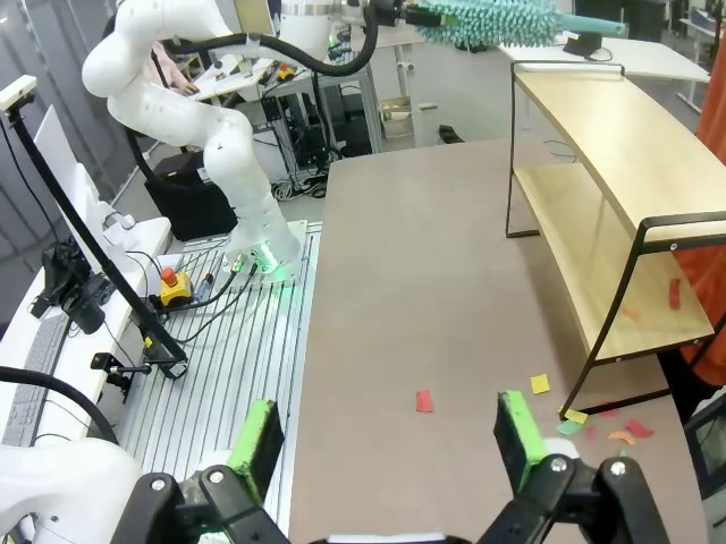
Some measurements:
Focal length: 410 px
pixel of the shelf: column 614, row 136
